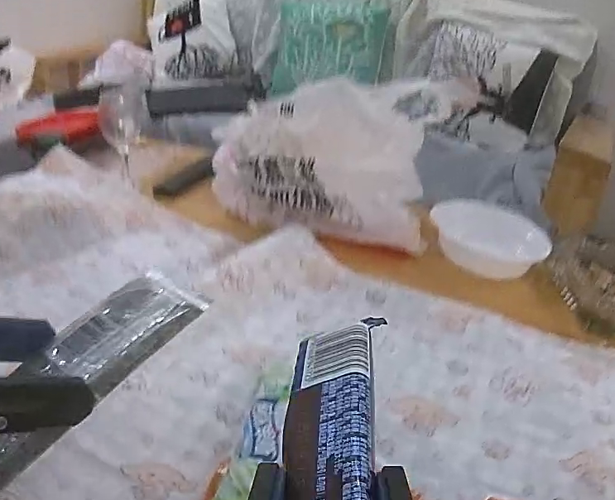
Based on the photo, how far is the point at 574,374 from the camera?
39.4 centimetres

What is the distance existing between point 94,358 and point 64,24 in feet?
7.155

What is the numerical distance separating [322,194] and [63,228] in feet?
0.917

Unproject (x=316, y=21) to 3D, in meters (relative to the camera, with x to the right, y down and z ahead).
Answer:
(0.026, -0.790, 1.623)

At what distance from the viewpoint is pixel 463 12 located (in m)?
1.488

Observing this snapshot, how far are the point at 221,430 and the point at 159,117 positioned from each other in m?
1.351

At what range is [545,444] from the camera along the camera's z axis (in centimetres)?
32.0

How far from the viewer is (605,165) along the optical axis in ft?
2.979

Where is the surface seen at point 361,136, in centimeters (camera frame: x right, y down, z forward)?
(5.2, -11.3, 49.3)

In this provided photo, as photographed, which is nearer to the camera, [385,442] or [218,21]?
[385,442]

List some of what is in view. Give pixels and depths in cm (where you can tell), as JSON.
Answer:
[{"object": "white bowl", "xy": [490, 240], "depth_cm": 56.2}, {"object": "wine glass", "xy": [126, 120]}]

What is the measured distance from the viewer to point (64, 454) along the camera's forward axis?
0.922ft

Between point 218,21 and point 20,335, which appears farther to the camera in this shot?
point 218,21

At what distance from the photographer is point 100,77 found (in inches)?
71.96

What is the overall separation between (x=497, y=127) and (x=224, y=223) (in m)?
1.126

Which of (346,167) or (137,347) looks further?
(346,167)

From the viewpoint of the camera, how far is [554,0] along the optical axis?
4.614 ft

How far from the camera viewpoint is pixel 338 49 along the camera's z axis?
5.289 ft
